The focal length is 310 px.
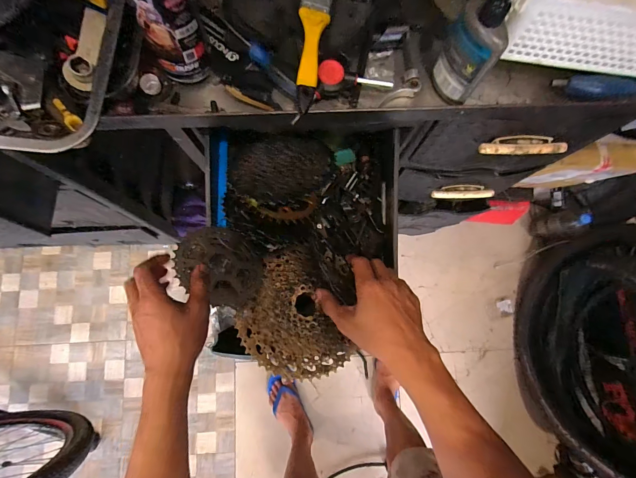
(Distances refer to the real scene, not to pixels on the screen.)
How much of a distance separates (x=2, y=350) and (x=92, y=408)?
0.401 meters

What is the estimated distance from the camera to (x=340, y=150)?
0.561 meters

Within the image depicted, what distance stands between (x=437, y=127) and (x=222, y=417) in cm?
115.9

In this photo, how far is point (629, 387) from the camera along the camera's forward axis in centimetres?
102.6

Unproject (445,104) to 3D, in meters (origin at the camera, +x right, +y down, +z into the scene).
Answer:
(0.160, -0.170, 0.394)

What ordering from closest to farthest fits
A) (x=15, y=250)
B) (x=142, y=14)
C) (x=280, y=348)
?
(x=142, y=14) → (x=280, y=348) → (x=15, y=250)

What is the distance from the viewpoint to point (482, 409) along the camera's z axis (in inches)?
46.72

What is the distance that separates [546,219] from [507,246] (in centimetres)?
16.1

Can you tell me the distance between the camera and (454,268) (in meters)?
1.230

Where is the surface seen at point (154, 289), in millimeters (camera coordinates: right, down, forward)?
(-188, 58, 359)

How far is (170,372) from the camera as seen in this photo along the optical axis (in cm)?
32.3

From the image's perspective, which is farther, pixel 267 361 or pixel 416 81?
pixel 267 361

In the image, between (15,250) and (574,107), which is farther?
(15,250)

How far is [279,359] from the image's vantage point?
42.8 centimetres

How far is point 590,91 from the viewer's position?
389 millimetres

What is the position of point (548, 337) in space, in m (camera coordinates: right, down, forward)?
(0.840, 0.359, 1.138)

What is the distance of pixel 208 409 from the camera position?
1.123m

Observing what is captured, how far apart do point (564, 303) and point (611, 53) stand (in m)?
1.035

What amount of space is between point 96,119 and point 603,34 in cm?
50.8

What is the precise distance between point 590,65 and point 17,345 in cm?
172.7

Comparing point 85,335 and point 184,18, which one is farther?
point 85,335

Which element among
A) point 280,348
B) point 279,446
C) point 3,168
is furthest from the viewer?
point 279,446

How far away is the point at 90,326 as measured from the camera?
116.1 cm
